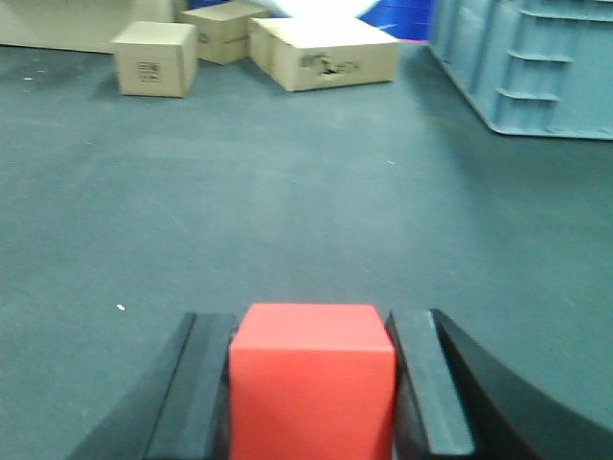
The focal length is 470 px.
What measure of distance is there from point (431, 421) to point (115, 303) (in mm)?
425

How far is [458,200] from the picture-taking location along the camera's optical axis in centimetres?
63.1

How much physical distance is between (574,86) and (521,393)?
31.73 inches

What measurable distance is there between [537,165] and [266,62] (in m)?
0.567

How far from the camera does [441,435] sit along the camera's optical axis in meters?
0.074

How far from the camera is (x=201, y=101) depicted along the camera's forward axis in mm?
862

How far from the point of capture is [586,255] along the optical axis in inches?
21.50

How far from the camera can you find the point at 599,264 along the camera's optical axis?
53.2 centimetres

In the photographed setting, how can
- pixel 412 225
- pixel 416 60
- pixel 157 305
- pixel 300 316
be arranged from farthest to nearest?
pixel 416 60
pixel 412 225
pixel 157 305
pixel 300 316

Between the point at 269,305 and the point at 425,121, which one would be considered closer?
the point at 269,305

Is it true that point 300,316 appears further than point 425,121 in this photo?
No

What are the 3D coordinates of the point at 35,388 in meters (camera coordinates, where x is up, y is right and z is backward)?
(-0.136, -0.210, -0.370)

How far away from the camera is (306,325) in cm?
10.4

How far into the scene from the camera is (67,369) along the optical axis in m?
0.386

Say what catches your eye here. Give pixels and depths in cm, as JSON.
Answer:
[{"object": "small bright red cube", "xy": [311, 384], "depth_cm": 9.2}]

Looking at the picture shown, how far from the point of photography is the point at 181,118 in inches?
31.54

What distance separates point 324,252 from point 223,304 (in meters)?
0.131

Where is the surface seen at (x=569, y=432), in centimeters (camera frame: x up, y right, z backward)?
(-3.0, 3.6, -6.6)
